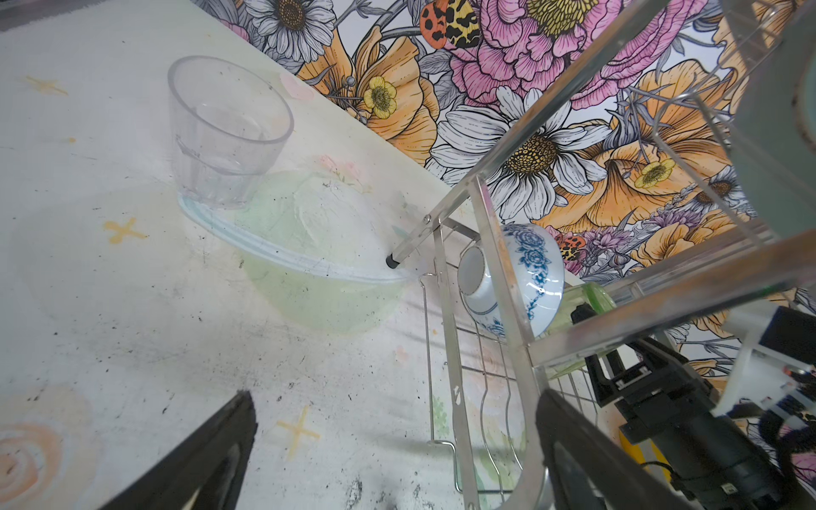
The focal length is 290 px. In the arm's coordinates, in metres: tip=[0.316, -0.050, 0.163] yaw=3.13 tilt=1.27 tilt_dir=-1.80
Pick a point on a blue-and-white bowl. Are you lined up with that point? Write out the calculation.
Blue-and-white bowl: pixel (530, 273)
Where the gripper would land if lowered straight down: (261, 467)
Offset right in the picture ≈ 0.152 m
Offset up in the picture ≈ 0.124 m
Picture right, in the arm's axes = (cos(yaw), sin(yaw)) = (cos(3.13), sin(3.13)) = (-1.000, 0.012)
Picture up, in the arm's axes = (-sin(yaw), cos(yaw)) = (-0.012, -1.000)
Move = offset right × picture right + offset up × picture up = 0.152 × (-1.000, 0.012) + 0.124 × (-0.012, -1.000) = (-0.153, -0.122) m
Goal = tip + move = (0.316, -0.050) + (-0.153, -0.122) = (0.163, -0.172) m
Distance to move = √((-0.153)² + (-0.122)²) = 0.196 m
Lined up (within 0.02 m)? 0.196 ≥ 0.02, so no
